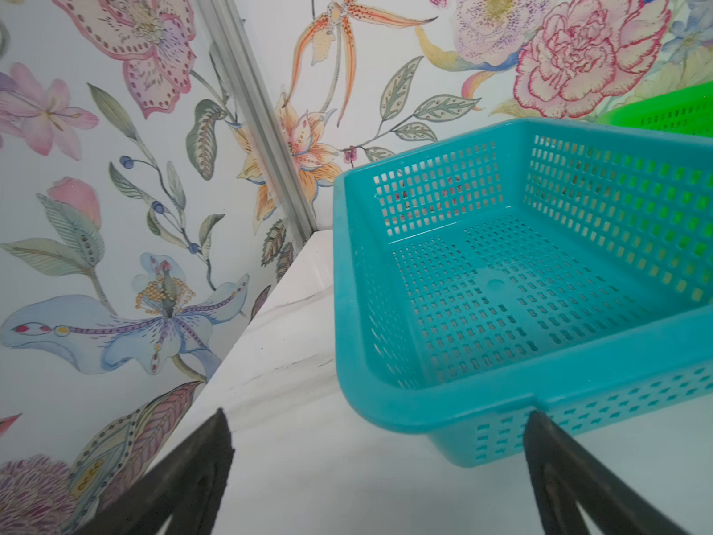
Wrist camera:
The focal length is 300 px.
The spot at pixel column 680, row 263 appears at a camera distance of 19 cm.
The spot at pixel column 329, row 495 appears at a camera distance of 20 cm.
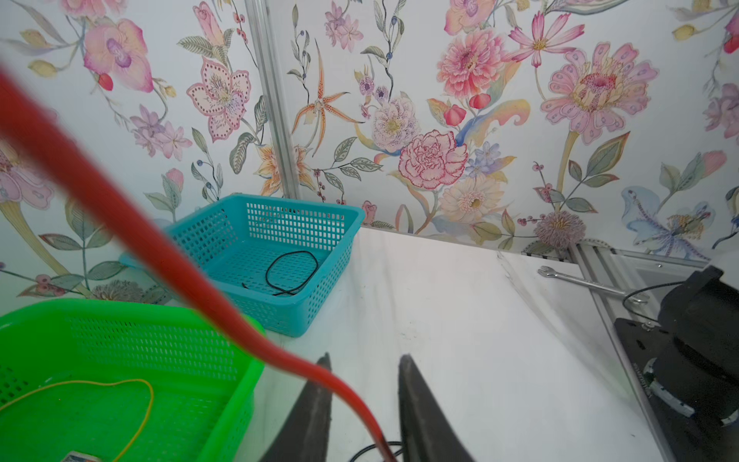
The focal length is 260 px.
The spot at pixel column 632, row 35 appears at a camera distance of 41 cm.
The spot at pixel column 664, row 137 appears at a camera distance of 45 cm.
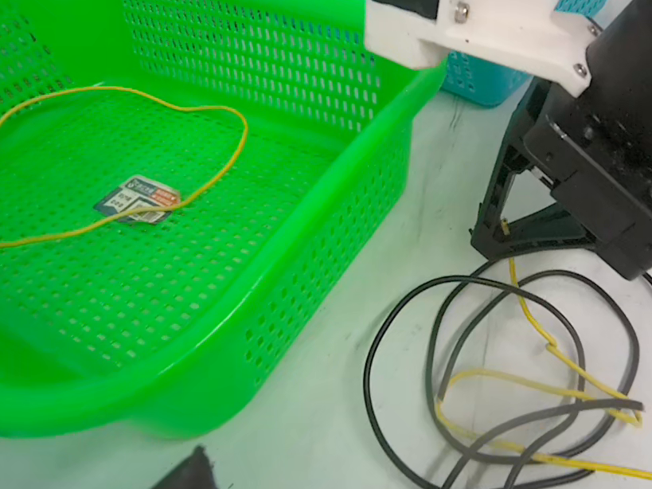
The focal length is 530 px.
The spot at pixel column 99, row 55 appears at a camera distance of 50 cm.
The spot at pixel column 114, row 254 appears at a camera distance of 37 cm.
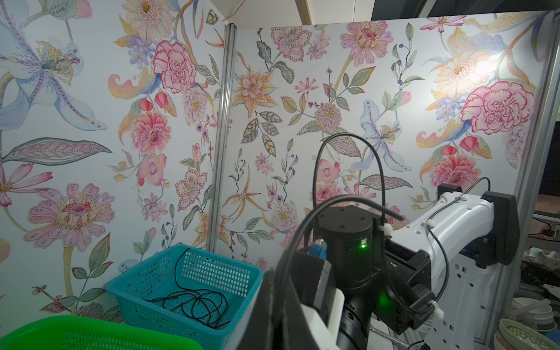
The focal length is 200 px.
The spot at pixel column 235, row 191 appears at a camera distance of 88 cm.
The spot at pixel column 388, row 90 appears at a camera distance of 68 cm.
